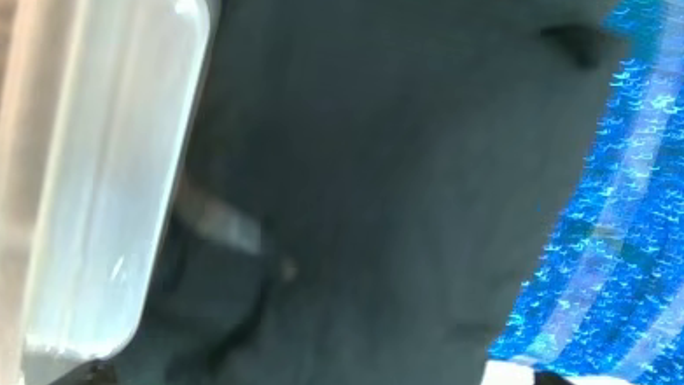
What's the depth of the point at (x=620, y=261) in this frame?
Roughly 8.3 in
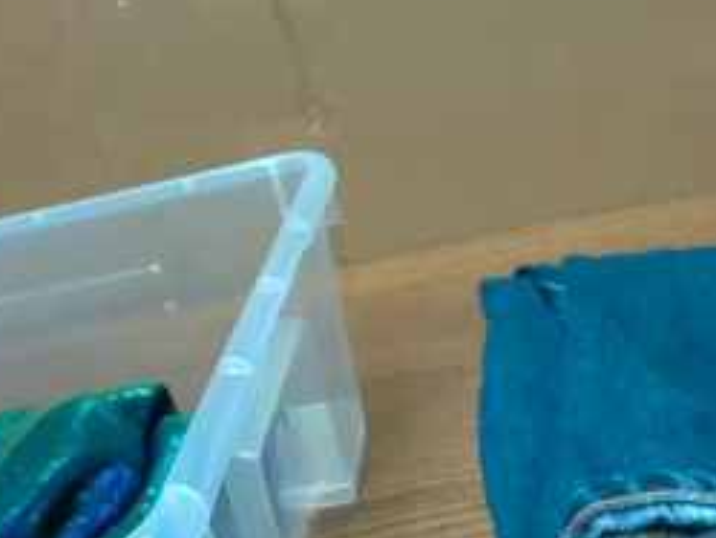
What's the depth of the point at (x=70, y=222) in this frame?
Roughly 17.9 in
